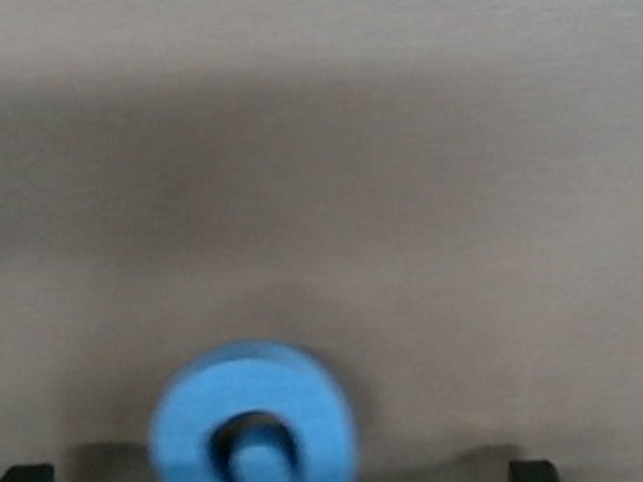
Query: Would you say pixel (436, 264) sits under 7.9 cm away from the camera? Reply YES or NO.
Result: NO
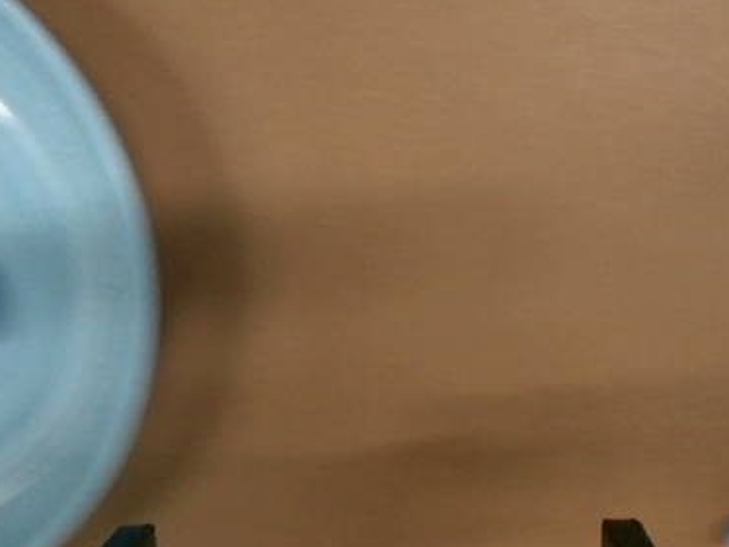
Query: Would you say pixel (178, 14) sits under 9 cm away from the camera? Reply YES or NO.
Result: NO
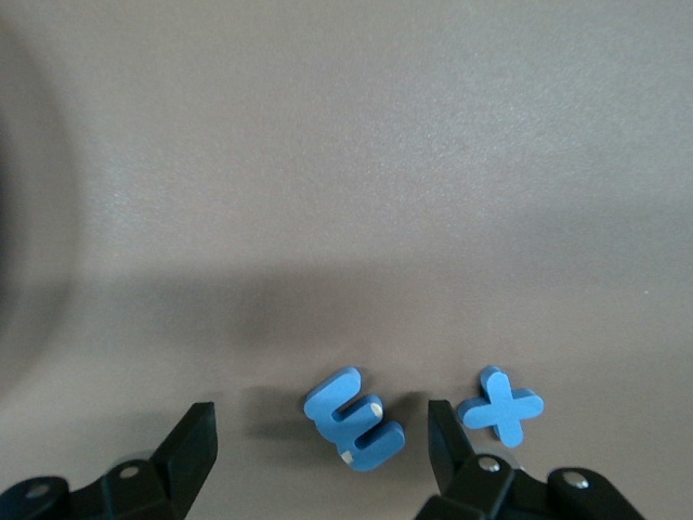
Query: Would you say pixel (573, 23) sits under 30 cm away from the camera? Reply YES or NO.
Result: YES
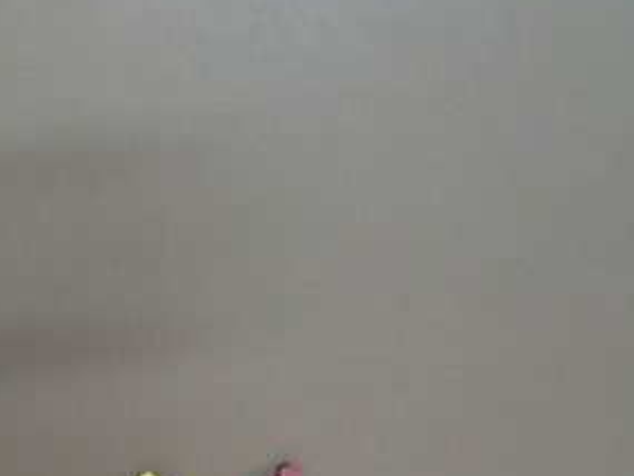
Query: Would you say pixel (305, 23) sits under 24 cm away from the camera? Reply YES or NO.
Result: NO
